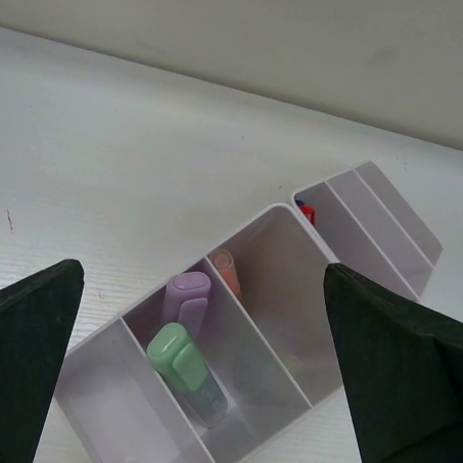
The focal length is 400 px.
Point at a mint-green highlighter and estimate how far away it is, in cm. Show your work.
Location: (175, 356)
Opposite edges: (170, 388), (205, 365)
Apparent span = √((205 − 170)² + (388 − 365)²) = 42 px
Real span ≈ 2.2 cm
Depth = focal length × real span ÷ apparent span = 400 × 2.2 ÷ 42 = 21.0 cm
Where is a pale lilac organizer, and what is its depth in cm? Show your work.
Location: (268, 351)
Opposite edges: (200, 260), (308, 410)
Apparent span = √((308 − 200)² + (410 − 260)²) = 185 px
Real span ≈ 9.2 cm
Depth = focal length × real span ÷ apparent span = 400 × 9.2 ÷ 185 = 19.9 cm
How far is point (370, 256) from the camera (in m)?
0.25
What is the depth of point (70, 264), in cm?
14.1
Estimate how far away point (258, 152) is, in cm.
39.1
